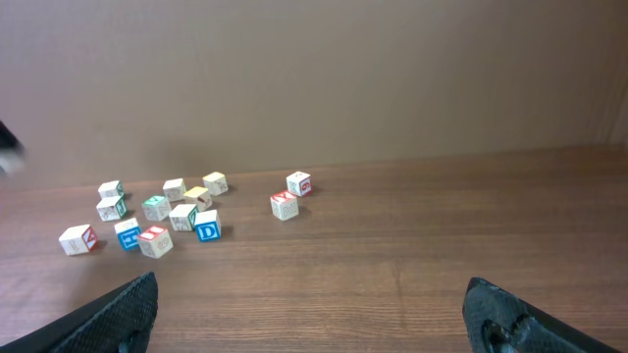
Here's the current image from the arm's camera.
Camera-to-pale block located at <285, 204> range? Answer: Around 46.5 centimetres.
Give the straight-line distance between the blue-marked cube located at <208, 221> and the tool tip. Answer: Around 37.1 centimetres.
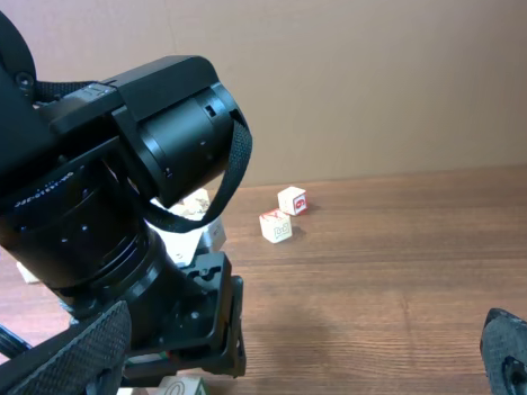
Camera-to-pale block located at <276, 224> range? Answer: Around 46.5 centimetres.
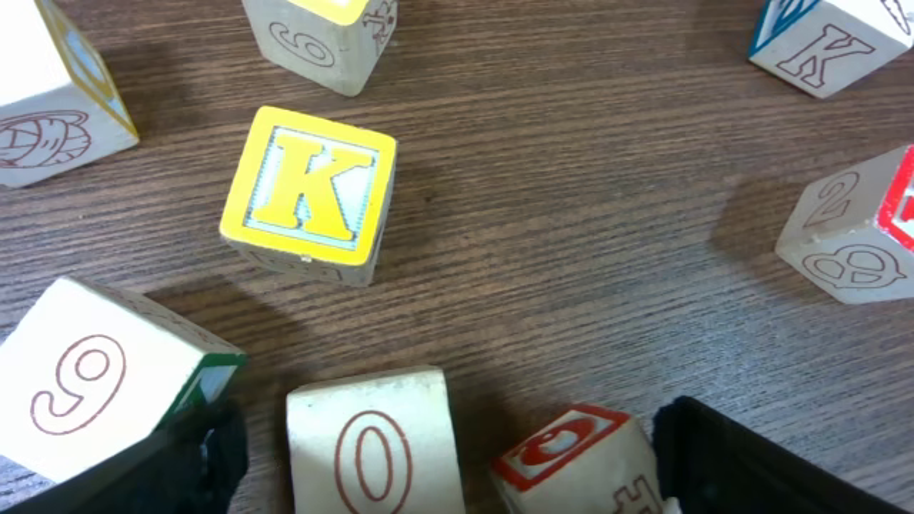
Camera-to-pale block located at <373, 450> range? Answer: Around 8.8 centimetres.
